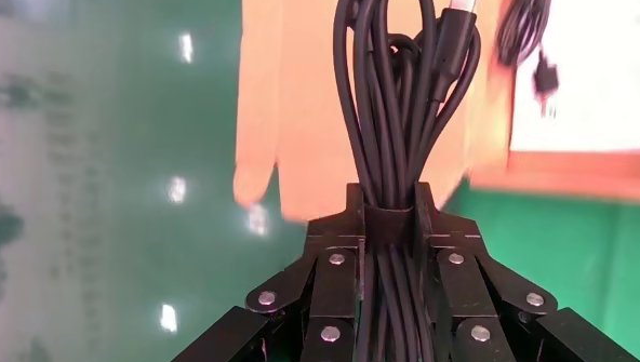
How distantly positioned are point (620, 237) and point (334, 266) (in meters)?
0.227

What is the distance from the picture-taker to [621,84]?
0.258m

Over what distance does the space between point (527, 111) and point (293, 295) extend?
0.247 m

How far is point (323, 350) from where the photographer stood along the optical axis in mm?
90

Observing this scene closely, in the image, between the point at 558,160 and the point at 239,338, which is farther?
the point at 558,160

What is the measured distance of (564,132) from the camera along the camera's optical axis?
0.926 feet

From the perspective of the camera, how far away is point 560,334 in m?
0.093

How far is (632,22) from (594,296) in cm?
16.4

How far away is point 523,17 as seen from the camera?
29.5 cm

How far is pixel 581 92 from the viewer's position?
274mm

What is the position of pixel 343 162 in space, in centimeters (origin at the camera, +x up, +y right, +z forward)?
(1.4, 1.8, 35.8)

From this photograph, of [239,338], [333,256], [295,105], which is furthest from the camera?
[295,105]

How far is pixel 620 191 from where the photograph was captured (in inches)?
9.99

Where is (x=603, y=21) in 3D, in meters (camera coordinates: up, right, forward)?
(0.095, 0.168, 0.264)

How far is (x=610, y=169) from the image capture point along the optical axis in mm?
263

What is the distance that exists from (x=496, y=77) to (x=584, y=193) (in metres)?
0.094

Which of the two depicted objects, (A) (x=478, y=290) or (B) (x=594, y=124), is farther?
(B) (x=594, y=124)

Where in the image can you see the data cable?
(404,89)
